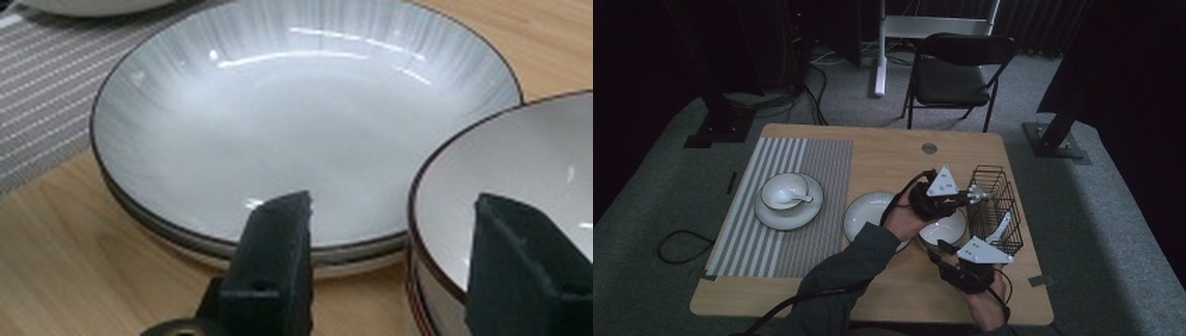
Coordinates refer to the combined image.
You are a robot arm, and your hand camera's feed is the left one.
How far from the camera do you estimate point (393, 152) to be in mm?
274

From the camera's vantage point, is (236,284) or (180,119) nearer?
(236,284)

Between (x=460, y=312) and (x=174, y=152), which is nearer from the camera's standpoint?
(x=460, y=312)

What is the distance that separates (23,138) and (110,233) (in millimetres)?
91

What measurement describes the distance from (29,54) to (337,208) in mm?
234

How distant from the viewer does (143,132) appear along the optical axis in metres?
0.28

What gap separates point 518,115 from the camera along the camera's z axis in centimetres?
18.2

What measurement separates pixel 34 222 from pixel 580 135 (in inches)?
8.70

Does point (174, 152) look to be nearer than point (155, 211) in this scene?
No

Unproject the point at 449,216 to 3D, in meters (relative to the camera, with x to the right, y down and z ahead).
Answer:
(0.041, 0.013, 0.160)

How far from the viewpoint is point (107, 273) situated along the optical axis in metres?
0.24

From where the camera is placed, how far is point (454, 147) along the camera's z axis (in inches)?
6.79

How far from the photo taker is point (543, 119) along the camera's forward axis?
0.597 feet

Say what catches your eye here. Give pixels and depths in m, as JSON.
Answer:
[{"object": "deep plate", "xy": [300, 94], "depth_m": 0.309}]

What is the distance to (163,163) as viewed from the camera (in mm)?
270

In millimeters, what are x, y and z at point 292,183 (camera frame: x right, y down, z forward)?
(-1, 7, 264)

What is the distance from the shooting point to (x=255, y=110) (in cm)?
30.1

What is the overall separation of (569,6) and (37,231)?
344 millimetres
